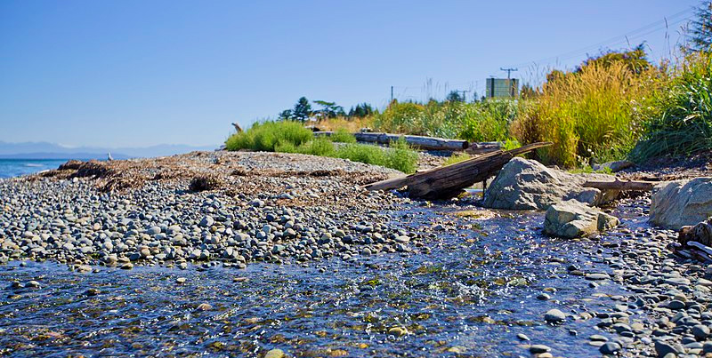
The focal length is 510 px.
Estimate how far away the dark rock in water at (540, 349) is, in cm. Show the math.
Endpoints: (528, 349), (550, 349)
Actual size ≈ 10.2 cm
Apparent size = 550 − 528 = 22 px
Depth = focal length × actual size ÷ apparent size = 510 × 10.2 ÷ 22 = 236.5 cm
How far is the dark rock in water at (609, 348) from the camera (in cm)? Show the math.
Endpoints: (599, 347), (620, 348)
Actual size ≈ 9.9 cm
Apparent size = √((620 − 599)² + (348 − 347)²) = 21 px
Depth = focal length × actual size ÷ apparent size = 510 × 9.9 ÷ 21 = 240.4 cm
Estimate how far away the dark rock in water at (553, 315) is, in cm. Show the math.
Endpoints: (543, 316), (566, 316)
Actual size ≈ 12.3 cm
Apparent size = 566 − 543 = 23 px
Depth = focal length × actual size ÷ apparent size = 510 × 12.3 ÷ 23 = 272.7 cm
